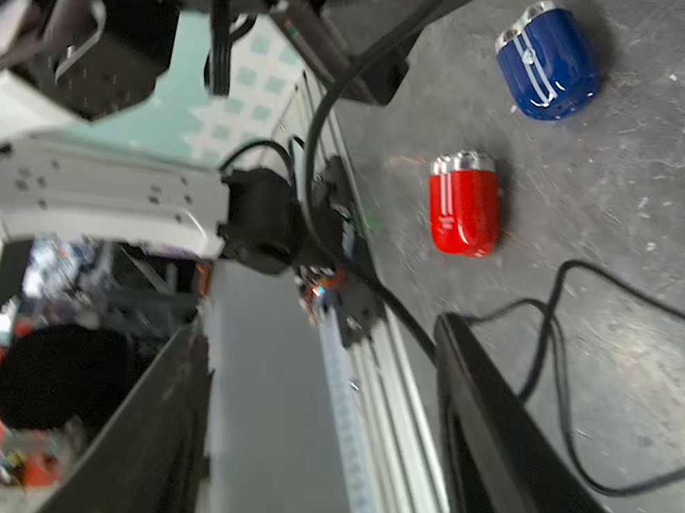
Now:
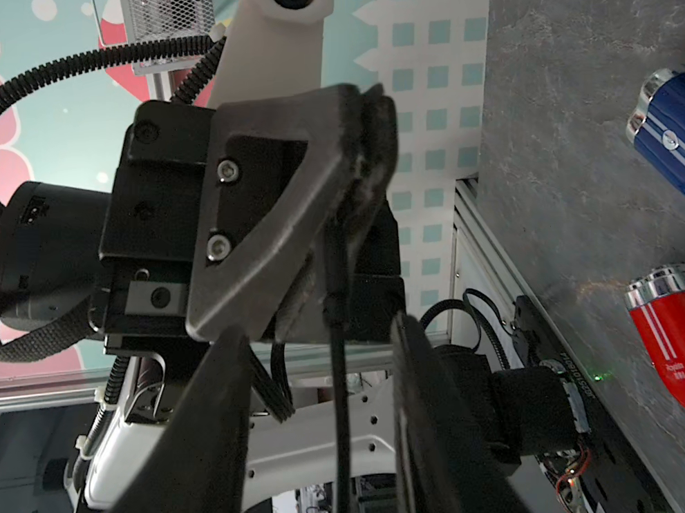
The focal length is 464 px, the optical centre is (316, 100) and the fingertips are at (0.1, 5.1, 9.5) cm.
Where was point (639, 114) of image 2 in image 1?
[515, 30]
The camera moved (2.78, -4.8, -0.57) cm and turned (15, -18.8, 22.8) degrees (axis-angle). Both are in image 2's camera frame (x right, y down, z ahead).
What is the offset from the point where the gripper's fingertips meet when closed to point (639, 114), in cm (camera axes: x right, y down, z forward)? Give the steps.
Match in image 1: (515, 30)
Lens distortion: small
Without the rotation = (515, 30) rotated by (-15, 18.8, -22.8) degrees = (689, 29)
Shift in y = 29 - 114 = -85 px
Pixels from centre = 29 - 100 = -71 px
Depth = (focal length · move down - pixels from centre · move ahead) / shift = (464 · (-4.8) - (-71) · (-0.57)) / (-85) = (-2227.2 - 40.47) / (-85) = -2267.67 / (-85) = 26.7 cm
Right of the camera = (x - centre x) · depth / focal length = (639 - 316) · 26.7 / 464 = 18.6 cm
Down from the camera = (y - centre y) · depth / focal length = (114 - 100) · 26.7 / 464 = 0.8 cm
Offset = (right, down, depth) - fingertips = (18.6, 0.8, 26.7) - (0.1, 5.1, 9.5) = (18.5, -4.3, 17.2) cm
Would the fingertips close on that exact spot? no
